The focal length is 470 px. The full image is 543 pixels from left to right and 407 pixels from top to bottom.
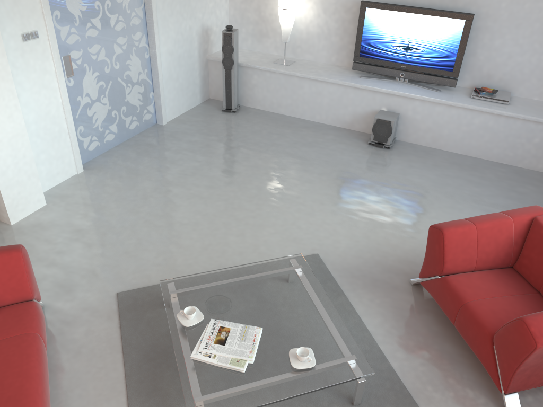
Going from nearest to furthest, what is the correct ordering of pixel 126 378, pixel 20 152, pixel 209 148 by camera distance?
1. pixel 126 378
2. pixel 20 152
3. pixel 209 148

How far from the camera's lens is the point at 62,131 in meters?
4.82

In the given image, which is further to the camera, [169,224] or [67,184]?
[67,184]

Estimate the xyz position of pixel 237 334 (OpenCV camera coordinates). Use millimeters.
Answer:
(-210, 818, 2932)

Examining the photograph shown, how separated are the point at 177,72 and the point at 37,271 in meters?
3.45

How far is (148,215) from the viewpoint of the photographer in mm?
4541

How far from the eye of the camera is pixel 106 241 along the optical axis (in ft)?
13.7

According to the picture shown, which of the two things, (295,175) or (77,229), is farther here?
(295,175)

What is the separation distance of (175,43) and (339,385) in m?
4.78

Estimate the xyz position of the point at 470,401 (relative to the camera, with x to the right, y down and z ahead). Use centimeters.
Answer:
(125, 125, 297)

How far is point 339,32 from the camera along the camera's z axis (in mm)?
6461

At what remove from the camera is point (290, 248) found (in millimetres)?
4192

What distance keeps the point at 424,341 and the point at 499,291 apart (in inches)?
24.6

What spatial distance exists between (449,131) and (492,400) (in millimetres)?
3673

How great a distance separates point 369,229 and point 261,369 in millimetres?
2120

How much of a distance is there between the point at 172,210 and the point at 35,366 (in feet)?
7.26

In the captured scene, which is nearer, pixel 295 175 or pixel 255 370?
pixel 255 370

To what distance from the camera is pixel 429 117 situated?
5.87 metres

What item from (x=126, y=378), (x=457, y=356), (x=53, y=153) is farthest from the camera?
(x=53, y=153)

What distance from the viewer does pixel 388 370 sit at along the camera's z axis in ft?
10.3

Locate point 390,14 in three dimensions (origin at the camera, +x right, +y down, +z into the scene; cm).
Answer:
(148, -234, 583)

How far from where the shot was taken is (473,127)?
570 cm

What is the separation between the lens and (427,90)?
5934 millimetres
